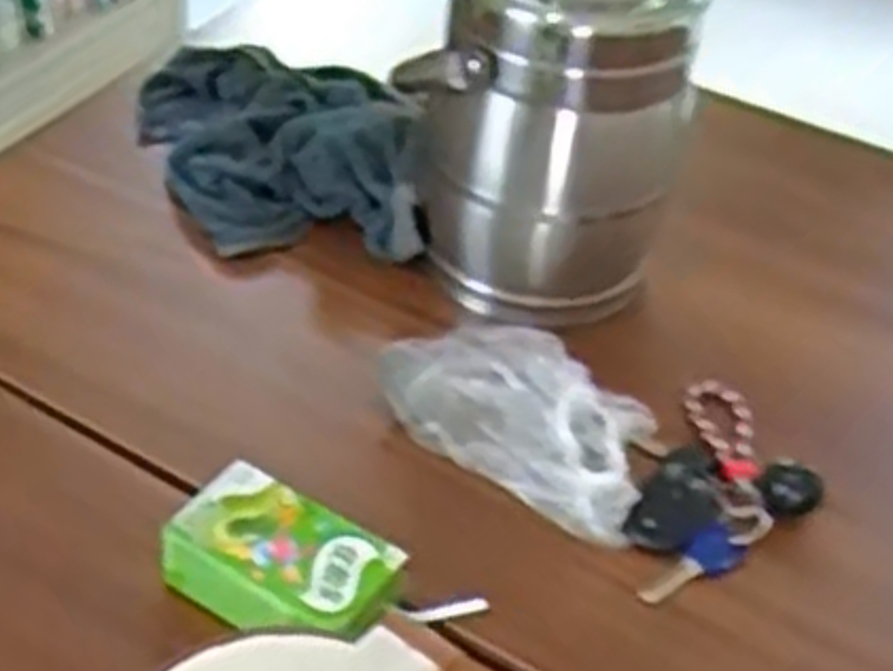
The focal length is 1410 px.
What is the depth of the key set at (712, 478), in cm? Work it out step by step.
Endpoints: (645, 603), (794, 461)
True size ≈ 11.3 cm
Size in pixels = √((794 - 645)² + (603 - 461)²) = 206 px
Depth = focal length · true size / size in pixels = 1410 · 11.3 / 206 = 77.3 cm
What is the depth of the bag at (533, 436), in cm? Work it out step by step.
Endpoints: (384, 346), (640, 497)
True size ≈ 16.9 cm
Size in pixels = √((640 - 384)² + (497 - 346)²) = 297 px
Depth = focal length · true size / size in pixels = 1410 · 16.9 / 297 = 80.2 cm
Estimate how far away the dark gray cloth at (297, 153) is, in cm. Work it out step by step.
Endpoints: (137, 141), (415, 141)
True size ≈ 19.7 cm
Size in pixels = 415 - 137 = 278 px
Depth = focal length · true size / size in pixels = 1410 · 19.7 / 278 = 99.9 cm
